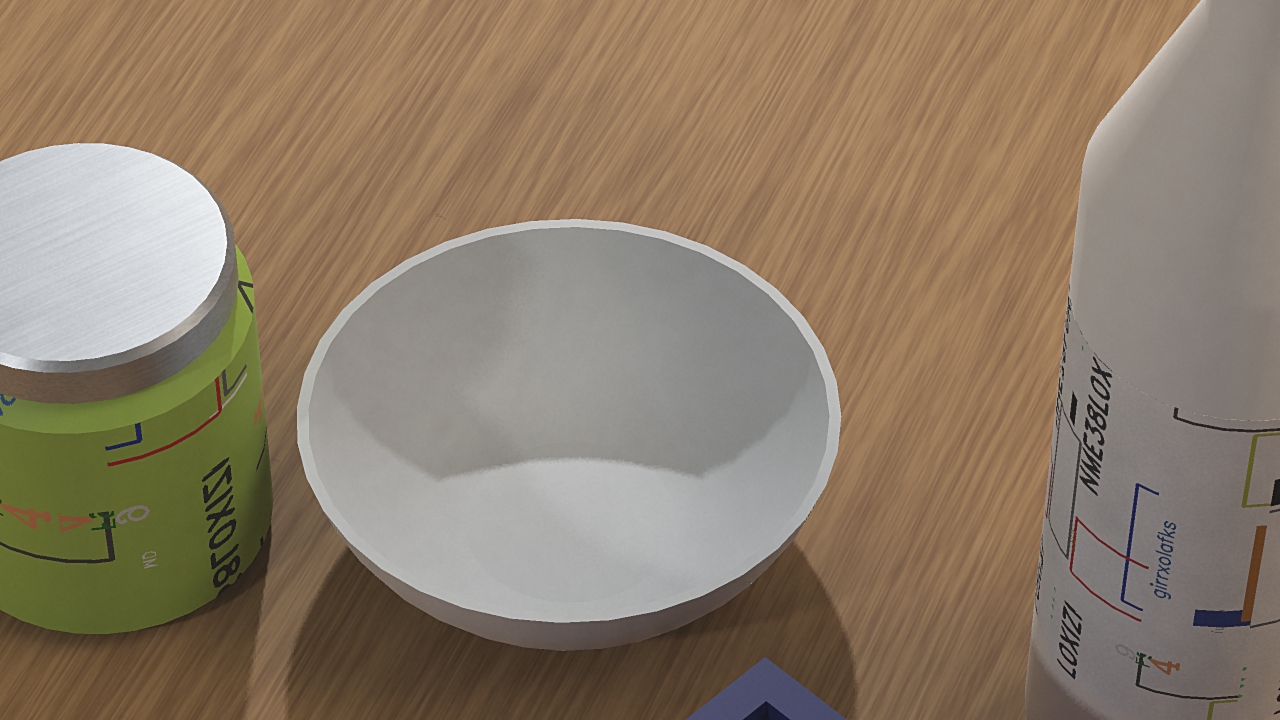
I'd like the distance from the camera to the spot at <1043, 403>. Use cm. Its depth is about 113.7 centimetres.
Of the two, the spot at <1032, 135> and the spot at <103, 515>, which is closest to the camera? The spot at <103, 515> is closest.
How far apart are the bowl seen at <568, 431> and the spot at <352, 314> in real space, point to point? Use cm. Best guess: 7.0 centimetres.
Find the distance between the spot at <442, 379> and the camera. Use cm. Looks like 111.8 centimetres.
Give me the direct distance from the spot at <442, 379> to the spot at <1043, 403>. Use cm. Estimated: 16.3 centimetres.
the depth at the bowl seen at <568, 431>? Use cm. About 112.3 centimetres.
